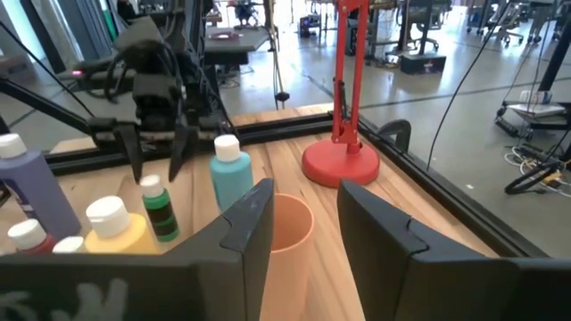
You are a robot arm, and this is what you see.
If a person has spotted the yellow bottle @ (119, 235), is looking rightward in the picture the right advice for finding the purple bottle @ (27, 175)?
(A) yes
(B) no
Answer:
B
Suppose the robot wants the green paint bottle @ (155, 193) dead centre in its view. Should it rotate the camera left or right?
(A) left
(B) right
Answer:
A
If the purple bottle @ (27, 175) stays put and the green paint bottle @ (155, 193) is nudged so they touch, which way is the green paint bottle @ (155, 193) nudged, right or left, as the camera sees it?
(A) left
(B) right
Answer:
A
If the robot kept only the left half of the image, would the yellow bottle @ (119, 235) still be visible?
(A) yes
(B) no
Answer:
A
